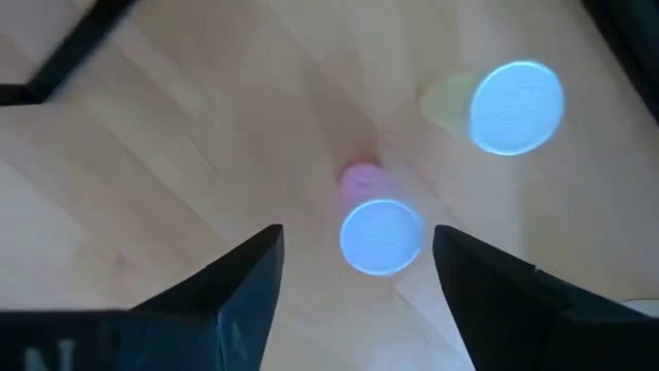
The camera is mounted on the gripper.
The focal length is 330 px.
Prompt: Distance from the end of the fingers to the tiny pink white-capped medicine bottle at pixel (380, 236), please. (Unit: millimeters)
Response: roughly 8mm

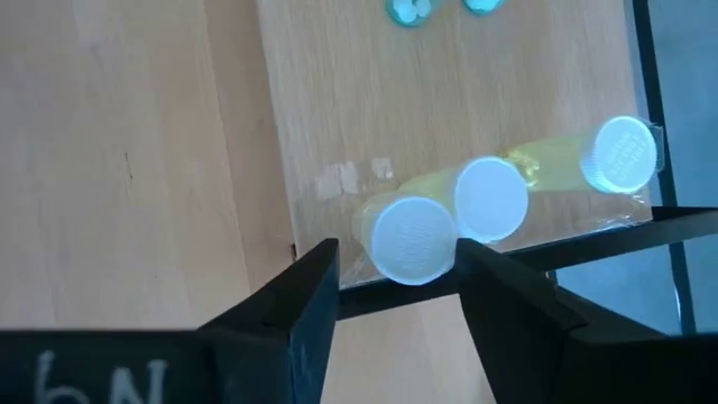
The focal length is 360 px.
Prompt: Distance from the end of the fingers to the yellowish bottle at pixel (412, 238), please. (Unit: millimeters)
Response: roughly 9mm

